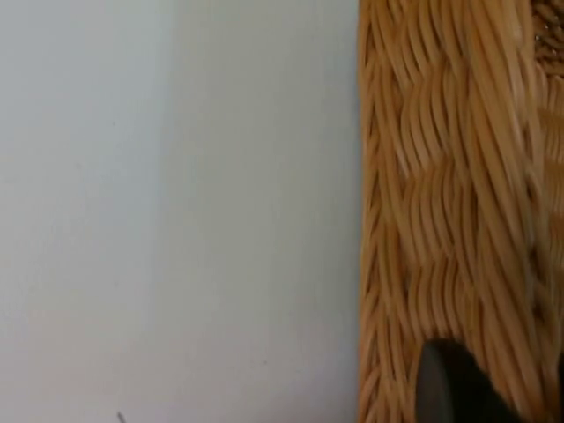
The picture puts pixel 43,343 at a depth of 13.8 cm.
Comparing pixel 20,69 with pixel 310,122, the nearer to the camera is pixel 20,69.
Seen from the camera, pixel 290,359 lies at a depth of 19.1 cm.
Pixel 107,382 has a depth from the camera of 14.8 cm.
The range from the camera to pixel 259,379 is 18.1 cm.
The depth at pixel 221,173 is 18.4 cm.
